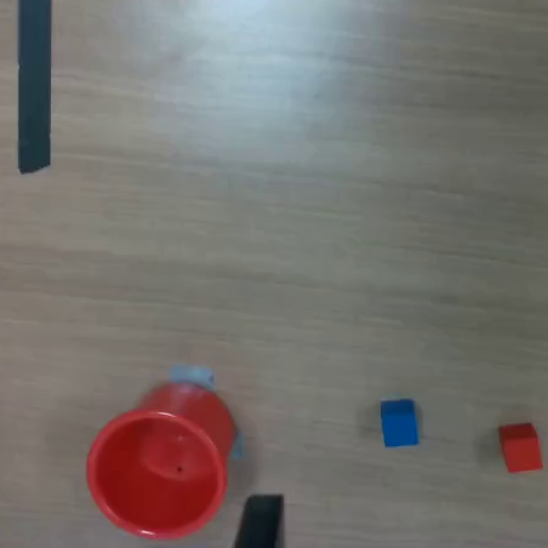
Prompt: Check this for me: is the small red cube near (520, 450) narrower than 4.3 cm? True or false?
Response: True.

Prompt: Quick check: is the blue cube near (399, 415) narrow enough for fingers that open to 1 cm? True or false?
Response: False.

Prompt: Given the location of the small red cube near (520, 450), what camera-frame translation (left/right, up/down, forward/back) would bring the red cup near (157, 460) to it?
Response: 27.1 cm right; 1.7 cm up; 3.6 cm back.

